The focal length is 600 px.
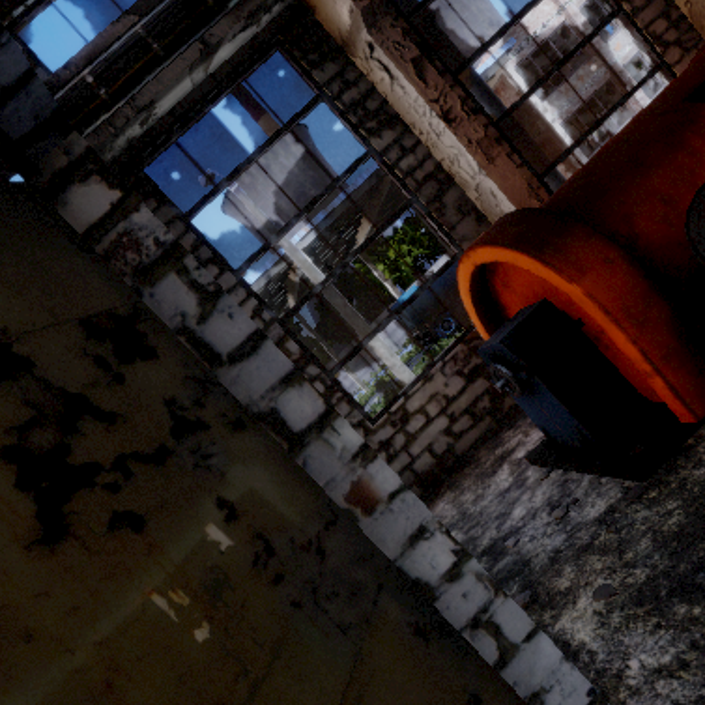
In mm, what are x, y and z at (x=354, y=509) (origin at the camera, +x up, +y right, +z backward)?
(-742, 8, -2704)

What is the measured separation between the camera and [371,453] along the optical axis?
108 inches

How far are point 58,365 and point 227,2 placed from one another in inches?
312

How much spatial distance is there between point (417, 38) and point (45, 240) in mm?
8789

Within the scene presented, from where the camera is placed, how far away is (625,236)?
5174 millimetres

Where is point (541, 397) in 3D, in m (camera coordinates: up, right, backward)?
(-0.46, 1.80, -5.72)

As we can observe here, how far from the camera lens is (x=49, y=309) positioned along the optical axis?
87.4 inches

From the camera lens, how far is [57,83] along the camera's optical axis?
815 centimetres

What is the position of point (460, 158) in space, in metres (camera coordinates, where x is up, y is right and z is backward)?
(2.69, 1.55, -9.18)

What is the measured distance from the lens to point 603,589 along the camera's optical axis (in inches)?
153

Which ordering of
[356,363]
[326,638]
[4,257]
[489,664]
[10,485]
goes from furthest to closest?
[356,363] > [489,664] > [4,257] > [326,638] > [10,485]

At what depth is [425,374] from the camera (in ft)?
30.6

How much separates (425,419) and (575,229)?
4.63 meters

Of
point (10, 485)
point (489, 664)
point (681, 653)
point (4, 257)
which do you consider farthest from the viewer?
point (681, 653)

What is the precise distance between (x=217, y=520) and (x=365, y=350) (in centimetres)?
5235

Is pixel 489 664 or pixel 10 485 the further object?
pixel 489 664

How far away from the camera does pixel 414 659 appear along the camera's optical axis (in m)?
2.31

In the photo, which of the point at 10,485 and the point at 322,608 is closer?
the point at 10,485

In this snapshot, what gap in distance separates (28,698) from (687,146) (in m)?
6.04

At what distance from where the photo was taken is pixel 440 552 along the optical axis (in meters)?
2.73

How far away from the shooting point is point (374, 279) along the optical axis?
55448mm

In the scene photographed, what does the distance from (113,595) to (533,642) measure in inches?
81.6

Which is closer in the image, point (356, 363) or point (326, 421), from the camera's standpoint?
point (326, 421)
